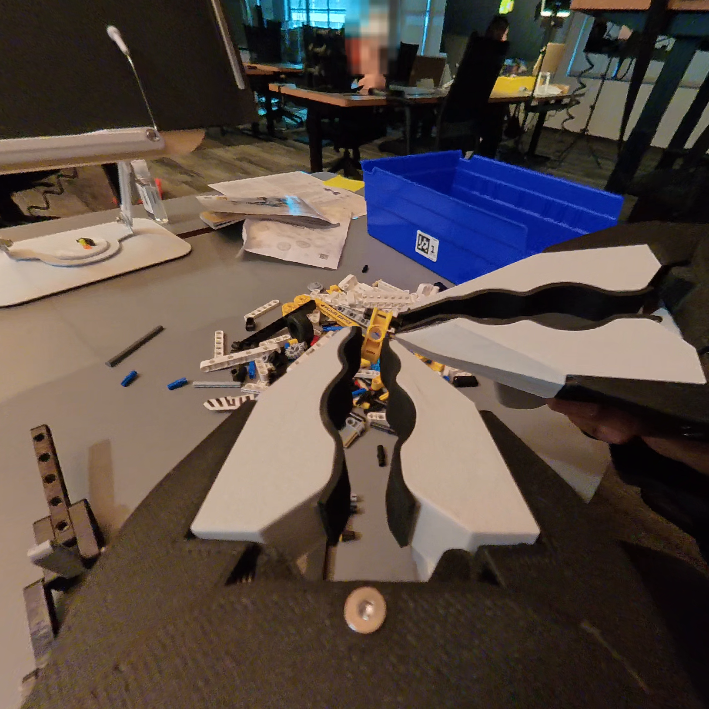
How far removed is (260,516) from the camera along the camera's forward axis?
0.07m

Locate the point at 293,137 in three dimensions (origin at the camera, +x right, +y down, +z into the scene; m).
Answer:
(-0.750, -2.739, 4.649)

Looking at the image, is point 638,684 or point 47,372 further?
point 47,372

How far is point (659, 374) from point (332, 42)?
9.105ft

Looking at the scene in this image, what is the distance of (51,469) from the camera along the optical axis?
8.52 inches

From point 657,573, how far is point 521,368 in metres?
0.27

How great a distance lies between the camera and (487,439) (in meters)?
0.08

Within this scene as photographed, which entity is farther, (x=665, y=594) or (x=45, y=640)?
(x=665, y=594)

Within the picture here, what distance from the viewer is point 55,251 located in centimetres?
45.9

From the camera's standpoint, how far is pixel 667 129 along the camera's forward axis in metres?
4.76

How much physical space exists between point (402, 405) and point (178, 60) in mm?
492

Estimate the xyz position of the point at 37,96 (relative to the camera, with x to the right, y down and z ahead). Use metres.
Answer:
(-0.281, -0.229, 0.341)

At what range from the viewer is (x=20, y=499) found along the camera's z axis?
0.744 feet

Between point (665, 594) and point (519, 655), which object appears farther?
point (665, 594)

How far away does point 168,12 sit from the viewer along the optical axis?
0.40m

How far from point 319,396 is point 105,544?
0.20 m

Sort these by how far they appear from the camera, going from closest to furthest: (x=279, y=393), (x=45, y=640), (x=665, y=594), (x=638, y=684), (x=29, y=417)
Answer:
(x=638, y=684) < (x=279, y=393) < (x=45, y=640) < (x=665, y=594) < (x=29, y=417)

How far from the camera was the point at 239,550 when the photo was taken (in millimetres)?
61

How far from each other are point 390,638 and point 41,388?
0.36 m

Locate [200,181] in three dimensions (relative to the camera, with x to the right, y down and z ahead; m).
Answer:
(-1.275, -1.439, 3.098)

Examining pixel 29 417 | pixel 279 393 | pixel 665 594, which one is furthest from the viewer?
pixel 29 417

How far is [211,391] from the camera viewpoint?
303 mm

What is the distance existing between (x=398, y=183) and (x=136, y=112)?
294mm
